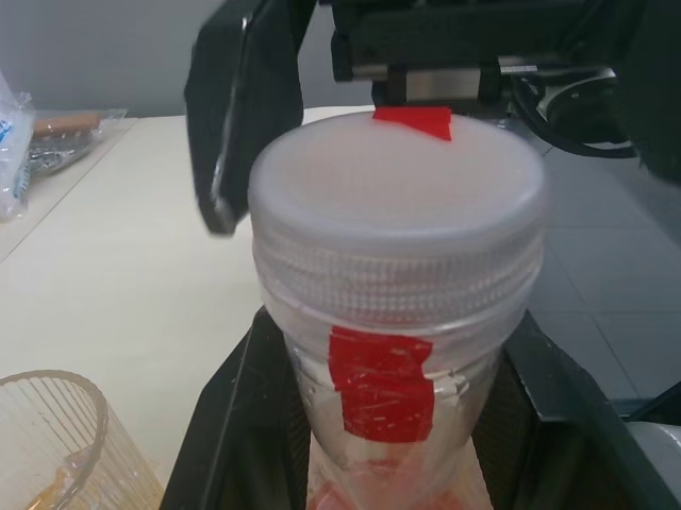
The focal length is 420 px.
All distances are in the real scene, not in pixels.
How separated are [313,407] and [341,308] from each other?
0.072 feet

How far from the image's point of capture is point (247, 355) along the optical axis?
65mm

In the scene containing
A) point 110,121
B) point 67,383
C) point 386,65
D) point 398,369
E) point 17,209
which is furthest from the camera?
point 110,121

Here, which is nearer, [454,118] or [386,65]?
[454,118]

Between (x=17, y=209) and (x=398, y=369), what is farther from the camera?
(x=17, y=209)

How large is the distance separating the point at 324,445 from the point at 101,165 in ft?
1.818

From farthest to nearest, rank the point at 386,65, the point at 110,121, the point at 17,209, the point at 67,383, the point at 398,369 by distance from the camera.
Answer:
1. the point at 110,121
2. the point at 17,209
3. the point at 67,383
4. the point at 386,65
5. the point at 398,369

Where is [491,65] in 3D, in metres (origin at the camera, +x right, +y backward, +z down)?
(0.036, -0.098, -0.044)

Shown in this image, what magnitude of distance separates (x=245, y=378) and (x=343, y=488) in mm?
31

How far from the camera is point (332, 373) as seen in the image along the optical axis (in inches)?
2.25

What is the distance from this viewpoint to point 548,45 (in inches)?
3.64

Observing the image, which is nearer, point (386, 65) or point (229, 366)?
point (229, 366)

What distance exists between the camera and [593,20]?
8.5cm

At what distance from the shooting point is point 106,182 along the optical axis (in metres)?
0.483

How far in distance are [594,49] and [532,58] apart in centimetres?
1.4

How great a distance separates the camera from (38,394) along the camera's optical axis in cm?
15.5

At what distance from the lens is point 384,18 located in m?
0.097

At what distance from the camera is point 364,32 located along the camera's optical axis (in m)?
0.100

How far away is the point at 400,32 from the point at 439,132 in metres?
0.051

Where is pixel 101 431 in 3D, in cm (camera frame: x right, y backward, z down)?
(-7.6, -13.4, 5.8)

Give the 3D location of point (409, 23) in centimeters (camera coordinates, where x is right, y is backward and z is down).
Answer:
(1.6, -9.6, -5.3)

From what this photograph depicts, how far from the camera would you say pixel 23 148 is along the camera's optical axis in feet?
1.417

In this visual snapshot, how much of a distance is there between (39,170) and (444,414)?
563 millimetres
